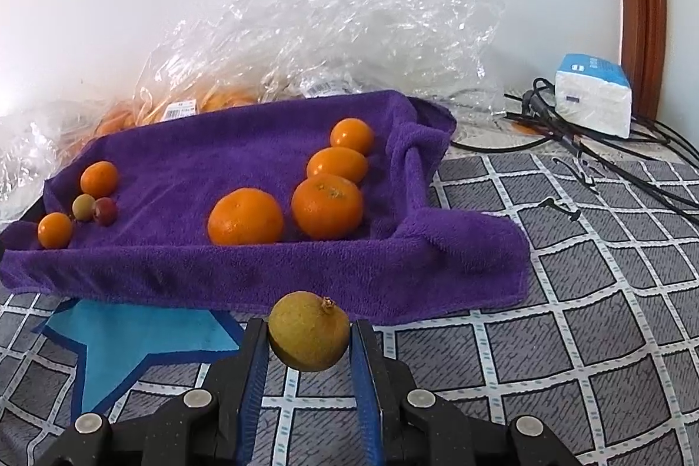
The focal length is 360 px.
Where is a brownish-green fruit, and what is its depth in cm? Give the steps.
Location: (309, 332)
Edges: (268, 319), (346, 345)
Size in pixels = √((346 - 268)² + (345 - 319)²) = 82 px
True size ≈ 2.6 cm
Distance from the camera = focal length · true size / size in pixels = 360 · 2.6 / 82 = 11.4 cm
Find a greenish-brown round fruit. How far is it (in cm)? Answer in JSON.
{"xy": [84, 202], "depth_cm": 27.3}
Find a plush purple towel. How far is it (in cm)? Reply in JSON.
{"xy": [414, 260], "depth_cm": 15.1}
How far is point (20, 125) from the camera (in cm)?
37.5
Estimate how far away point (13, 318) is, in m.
0.21
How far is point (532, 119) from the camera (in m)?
0.30
